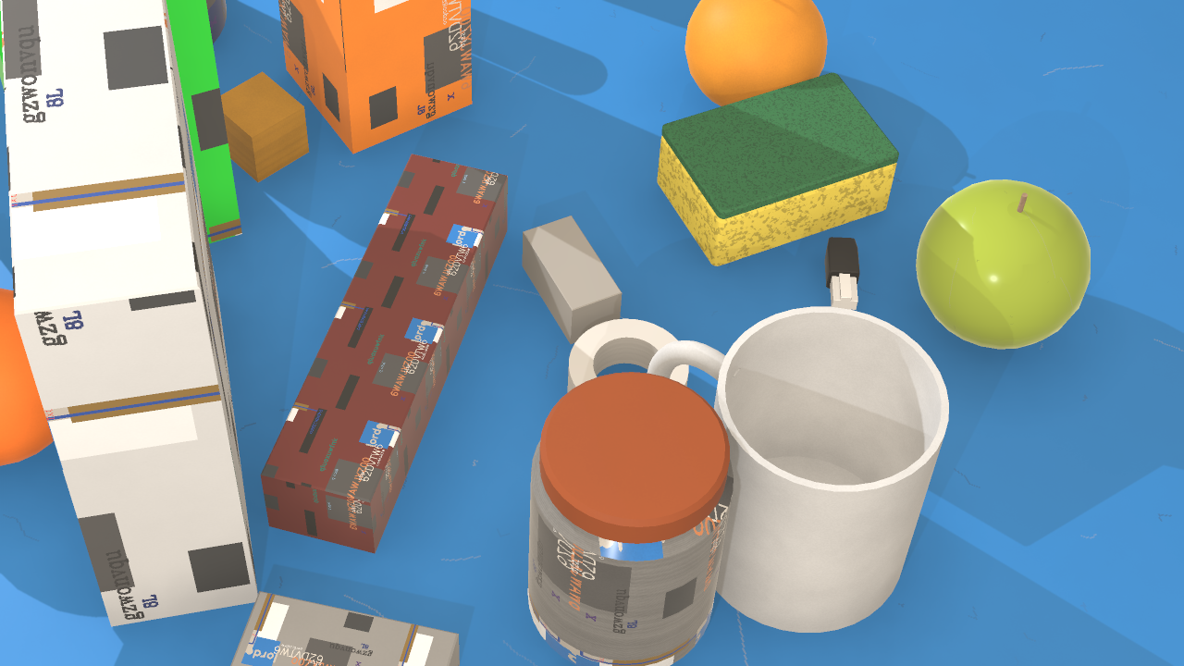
* **the jar near column 627, row 521 depth from viewpoint (cm):** 67.8
* **measured distance the surface at column 868, row 299 to the jar near column 627, row 521 (cm):** 26.3
* **camera range to the surface at column 1075, row 145 (cm):** 96.7
* **range the block near column 570, row 277 to the box near column 123, row 303 (cm):** 28.4
